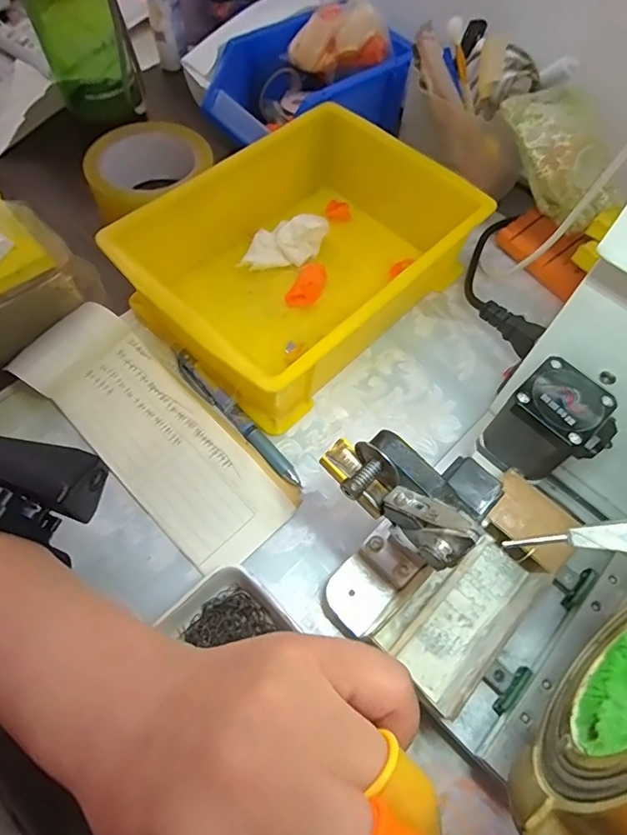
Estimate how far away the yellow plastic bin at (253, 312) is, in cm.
38.6
